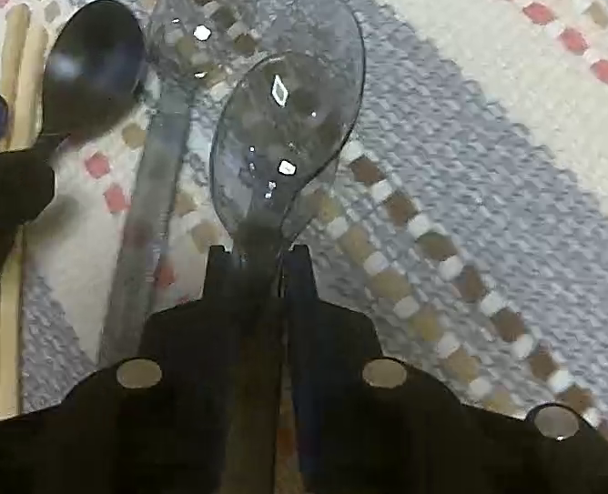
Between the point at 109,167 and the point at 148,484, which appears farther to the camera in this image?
the point at 109,167

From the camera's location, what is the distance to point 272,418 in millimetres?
126

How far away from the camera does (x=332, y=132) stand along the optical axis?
0.142 m

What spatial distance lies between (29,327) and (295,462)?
81 mm

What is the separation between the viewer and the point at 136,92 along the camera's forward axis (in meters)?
0.155

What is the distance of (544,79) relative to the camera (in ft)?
0.446

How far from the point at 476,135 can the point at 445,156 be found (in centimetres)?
1.0

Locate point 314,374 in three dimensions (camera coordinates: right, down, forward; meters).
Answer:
(0.002, 0.020, 0.088)

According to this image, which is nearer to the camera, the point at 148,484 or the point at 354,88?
the point at 148,484

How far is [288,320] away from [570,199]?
78mm

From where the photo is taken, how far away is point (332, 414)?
8.1cm

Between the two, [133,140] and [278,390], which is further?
[133,140]

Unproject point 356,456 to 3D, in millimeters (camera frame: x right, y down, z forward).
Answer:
(8, 30, 76)

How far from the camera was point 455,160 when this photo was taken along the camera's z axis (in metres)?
0.136

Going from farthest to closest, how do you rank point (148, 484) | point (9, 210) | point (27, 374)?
point (27, 374) > point (9, 210) > point (148, 484)

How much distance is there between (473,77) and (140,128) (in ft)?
0.308

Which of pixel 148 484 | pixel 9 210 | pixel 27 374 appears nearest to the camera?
pixel 148 484

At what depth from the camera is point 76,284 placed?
0.477ft

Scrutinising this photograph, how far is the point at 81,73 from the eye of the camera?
0.143m

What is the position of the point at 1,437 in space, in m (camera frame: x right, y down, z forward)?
(-0.042, 0.030, 0.070)

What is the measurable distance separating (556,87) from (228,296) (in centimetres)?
10.0

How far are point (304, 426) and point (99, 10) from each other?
129 millimetres

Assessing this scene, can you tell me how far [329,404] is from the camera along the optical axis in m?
0.083
